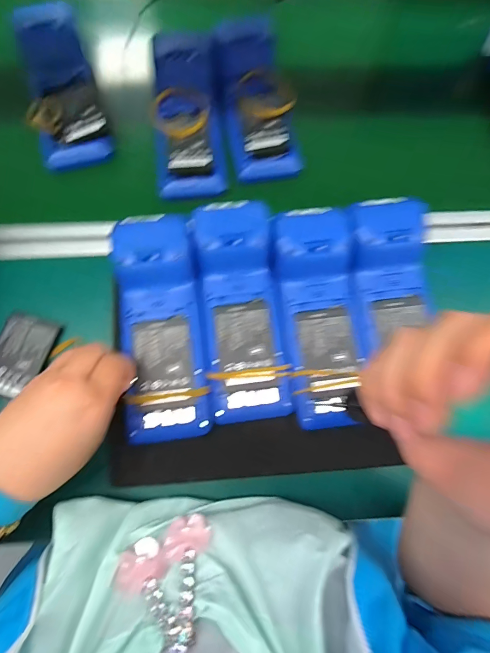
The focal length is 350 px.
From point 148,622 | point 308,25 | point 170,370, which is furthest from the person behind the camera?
point 308,25

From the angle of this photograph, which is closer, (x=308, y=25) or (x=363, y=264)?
(x=363, y=264)

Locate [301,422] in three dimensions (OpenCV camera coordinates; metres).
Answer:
(0.056, 0.094, 0.342)

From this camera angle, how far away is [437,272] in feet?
1.45

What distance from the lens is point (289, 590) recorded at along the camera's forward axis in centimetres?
22.4

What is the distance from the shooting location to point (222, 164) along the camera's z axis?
0.42 meters

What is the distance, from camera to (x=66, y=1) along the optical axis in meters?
0.47

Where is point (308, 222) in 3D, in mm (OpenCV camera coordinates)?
(66, -107, 360)

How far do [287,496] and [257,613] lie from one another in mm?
127

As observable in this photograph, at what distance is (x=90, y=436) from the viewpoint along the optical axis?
0.900 ft

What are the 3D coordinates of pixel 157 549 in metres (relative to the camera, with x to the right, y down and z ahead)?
(-0.066, 0.170, 0.265)

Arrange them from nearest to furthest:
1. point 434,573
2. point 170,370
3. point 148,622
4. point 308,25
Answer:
1. point 148,622
2. point 434,573
3. point 170,370
4. point 308,25

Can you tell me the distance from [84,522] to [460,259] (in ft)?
1.59

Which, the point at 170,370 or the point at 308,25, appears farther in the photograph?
the point at 308,25

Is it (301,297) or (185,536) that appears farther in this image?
(301,297)

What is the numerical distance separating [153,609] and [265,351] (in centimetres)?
21.8

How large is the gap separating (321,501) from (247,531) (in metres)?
0.10

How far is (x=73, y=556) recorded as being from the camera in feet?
0.85

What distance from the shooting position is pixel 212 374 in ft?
1.14

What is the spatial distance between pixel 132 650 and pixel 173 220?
34.4 centimetres

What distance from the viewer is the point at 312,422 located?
34.2 centimetres

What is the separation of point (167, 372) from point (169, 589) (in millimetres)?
173

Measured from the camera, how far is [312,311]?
0.37 m
